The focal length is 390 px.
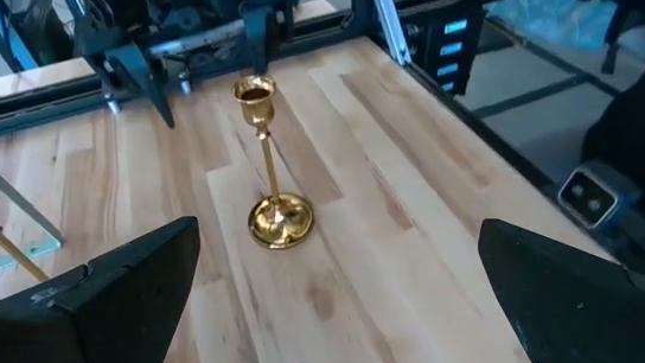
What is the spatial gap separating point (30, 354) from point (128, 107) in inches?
22.66

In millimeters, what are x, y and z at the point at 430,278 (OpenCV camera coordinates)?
(95, 85, 343)

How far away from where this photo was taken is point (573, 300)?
0.076m

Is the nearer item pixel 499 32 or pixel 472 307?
pixel 472 307

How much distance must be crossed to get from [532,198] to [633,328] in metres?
0.371

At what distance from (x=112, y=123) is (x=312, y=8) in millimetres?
424

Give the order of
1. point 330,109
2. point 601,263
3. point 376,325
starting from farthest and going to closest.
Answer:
point 330,109
point 376,325
point 601,263

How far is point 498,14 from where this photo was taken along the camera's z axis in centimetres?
265.6

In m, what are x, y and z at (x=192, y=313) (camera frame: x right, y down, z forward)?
(-0.113, 0.115, 0.330)

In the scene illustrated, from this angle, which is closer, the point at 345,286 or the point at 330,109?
the point at 345,286

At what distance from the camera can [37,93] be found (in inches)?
22.17

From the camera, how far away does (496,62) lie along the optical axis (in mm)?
2224

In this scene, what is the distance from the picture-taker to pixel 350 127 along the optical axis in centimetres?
49.0

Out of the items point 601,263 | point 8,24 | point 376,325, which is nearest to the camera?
point 601,263

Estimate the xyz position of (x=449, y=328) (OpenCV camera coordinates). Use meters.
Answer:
(0.102, 0.117, 0.311)

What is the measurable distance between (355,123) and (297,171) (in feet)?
0.355

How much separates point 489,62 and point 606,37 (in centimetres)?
60.6

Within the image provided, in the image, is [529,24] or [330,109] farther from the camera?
[529,24]

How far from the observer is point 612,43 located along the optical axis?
2.121m

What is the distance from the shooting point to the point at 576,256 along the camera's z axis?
8.2 centimetres

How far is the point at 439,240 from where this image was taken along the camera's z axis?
369 millimetres

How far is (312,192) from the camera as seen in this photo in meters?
0.419

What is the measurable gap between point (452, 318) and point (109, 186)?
0.392 metres
